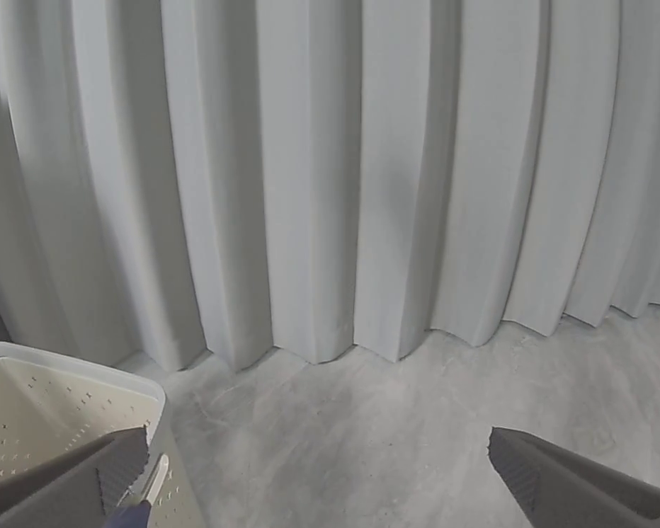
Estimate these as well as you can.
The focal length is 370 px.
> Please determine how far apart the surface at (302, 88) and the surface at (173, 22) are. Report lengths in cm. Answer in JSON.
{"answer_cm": 28}
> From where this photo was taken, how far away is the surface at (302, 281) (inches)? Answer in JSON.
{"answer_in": 32}
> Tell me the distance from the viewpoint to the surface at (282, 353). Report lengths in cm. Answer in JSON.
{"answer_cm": 98}
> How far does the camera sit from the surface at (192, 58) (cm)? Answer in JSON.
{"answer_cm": 57}
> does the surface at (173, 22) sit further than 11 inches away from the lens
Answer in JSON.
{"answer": true}
